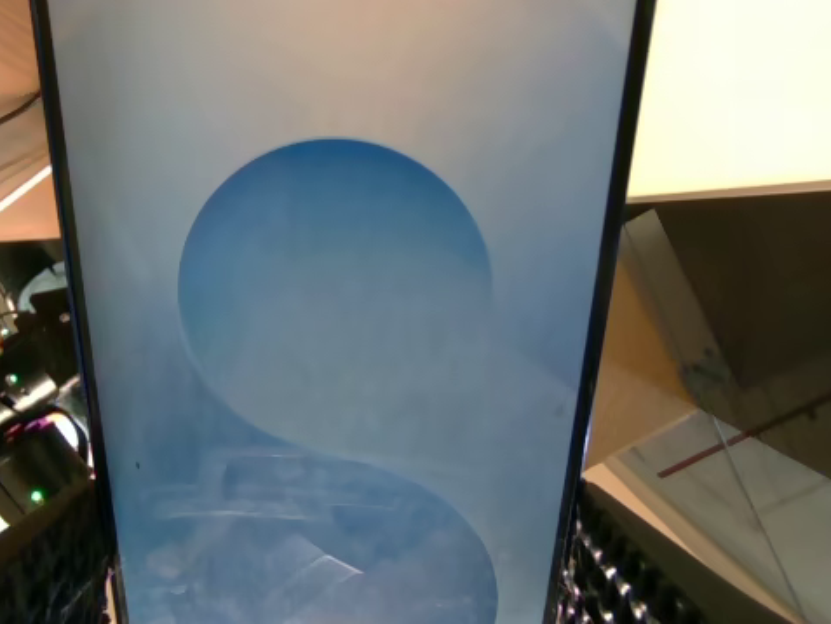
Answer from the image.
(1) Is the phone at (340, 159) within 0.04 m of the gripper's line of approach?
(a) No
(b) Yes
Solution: a
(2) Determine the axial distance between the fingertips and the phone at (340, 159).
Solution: 0.007 m.
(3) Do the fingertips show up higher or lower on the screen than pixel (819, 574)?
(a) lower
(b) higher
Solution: b
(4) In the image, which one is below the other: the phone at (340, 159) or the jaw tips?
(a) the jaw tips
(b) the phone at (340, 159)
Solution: a
